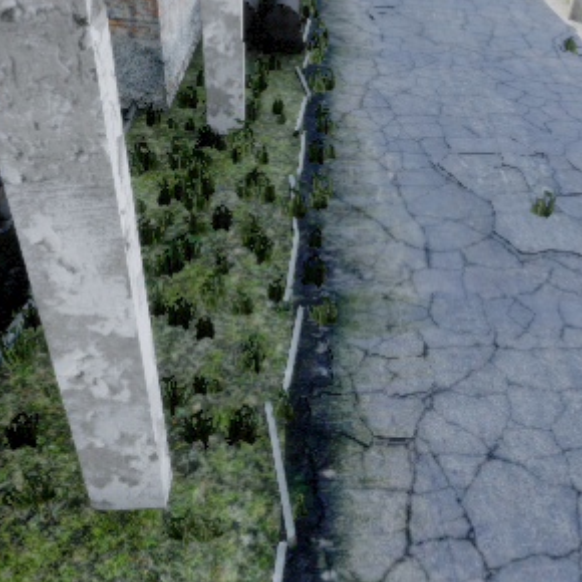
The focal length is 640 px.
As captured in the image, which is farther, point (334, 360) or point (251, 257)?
point (251, 257)

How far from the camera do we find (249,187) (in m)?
9.84

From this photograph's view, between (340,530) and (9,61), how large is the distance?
4.53 meters

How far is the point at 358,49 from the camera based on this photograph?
591 inches

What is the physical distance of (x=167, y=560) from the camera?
5.90 meters

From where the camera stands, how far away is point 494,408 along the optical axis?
6.96 m

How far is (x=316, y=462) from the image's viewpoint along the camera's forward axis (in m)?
6.54

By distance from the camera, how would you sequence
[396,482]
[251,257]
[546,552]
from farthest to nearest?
[251,257], [396,482], [546,552]

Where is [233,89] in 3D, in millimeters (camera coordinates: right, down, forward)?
(-887, -3422, 10926)

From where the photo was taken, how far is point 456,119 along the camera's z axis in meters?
12.4

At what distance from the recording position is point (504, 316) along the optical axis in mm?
8059

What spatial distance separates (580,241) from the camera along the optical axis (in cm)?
924

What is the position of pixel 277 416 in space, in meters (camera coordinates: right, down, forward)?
(-0.06, 1.24, 6.87)

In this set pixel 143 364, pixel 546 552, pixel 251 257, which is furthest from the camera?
pixel 251 257

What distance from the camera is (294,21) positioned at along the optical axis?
13098mm

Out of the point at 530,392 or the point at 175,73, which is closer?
the point at 530,392

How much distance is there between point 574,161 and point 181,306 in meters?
7.74

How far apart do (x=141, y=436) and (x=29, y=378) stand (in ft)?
7.70

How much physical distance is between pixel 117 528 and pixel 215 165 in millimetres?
6112

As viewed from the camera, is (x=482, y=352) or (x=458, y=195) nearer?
(x=482, y=352)

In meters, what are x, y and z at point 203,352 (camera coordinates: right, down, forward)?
(-0.89, 0.64, 7.65)

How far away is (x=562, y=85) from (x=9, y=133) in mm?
13545

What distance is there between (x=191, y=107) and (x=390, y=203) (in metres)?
4.50
